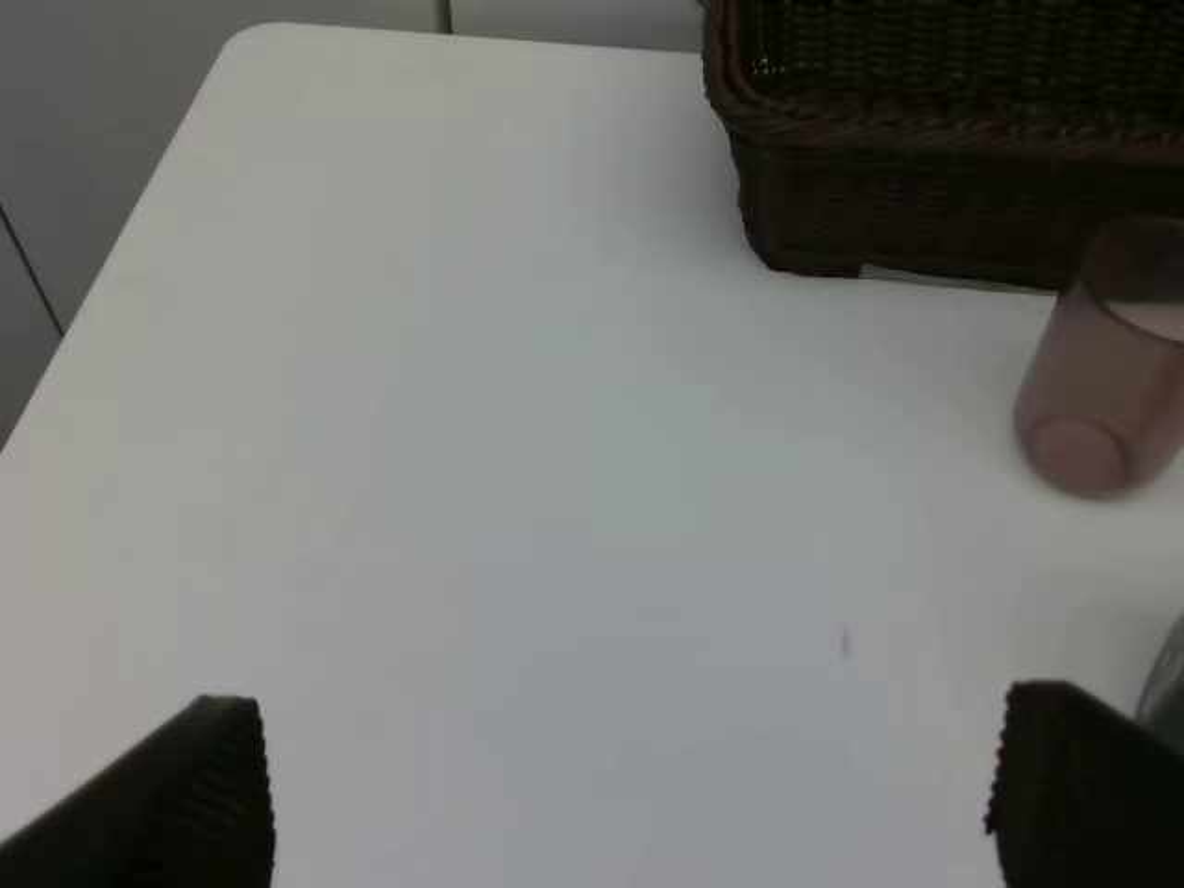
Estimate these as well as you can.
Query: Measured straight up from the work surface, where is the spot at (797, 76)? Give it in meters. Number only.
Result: 0.017
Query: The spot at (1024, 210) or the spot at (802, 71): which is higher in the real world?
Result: spot at (1024, 210)
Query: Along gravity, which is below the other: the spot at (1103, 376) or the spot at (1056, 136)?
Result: spot at (1103, 376)
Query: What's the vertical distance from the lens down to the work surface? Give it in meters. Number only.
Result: 0.367
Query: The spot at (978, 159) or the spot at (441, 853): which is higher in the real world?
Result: spot at (978, 159)
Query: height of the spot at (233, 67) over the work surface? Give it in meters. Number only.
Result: 0.000
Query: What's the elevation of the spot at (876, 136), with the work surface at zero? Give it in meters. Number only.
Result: 0.096
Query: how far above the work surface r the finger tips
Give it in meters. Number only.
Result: 0.251
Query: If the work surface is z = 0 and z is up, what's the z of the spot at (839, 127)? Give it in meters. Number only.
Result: 0.097
